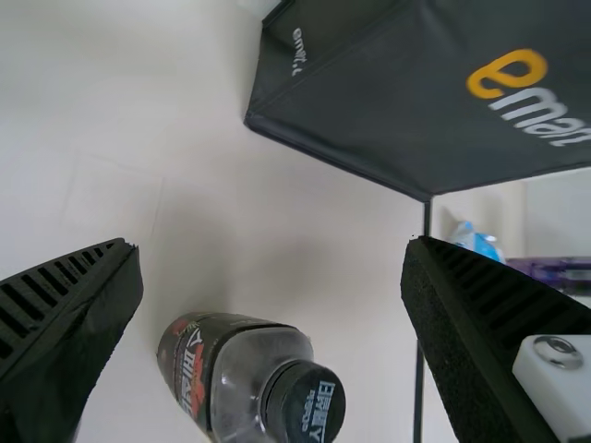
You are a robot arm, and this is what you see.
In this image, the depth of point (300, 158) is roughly 38.9 centimetres.
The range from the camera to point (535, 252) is 66.6 centimetres.
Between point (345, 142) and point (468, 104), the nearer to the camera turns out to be point (468, 104).
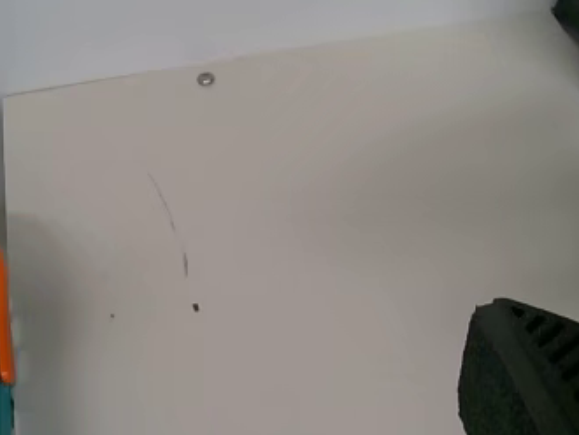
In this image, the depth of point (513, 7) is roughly 62.3 centimetres.
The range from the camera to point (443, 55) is 60.2 centimetres.
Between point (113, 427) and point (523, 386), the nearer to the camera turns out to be point (523, 386).
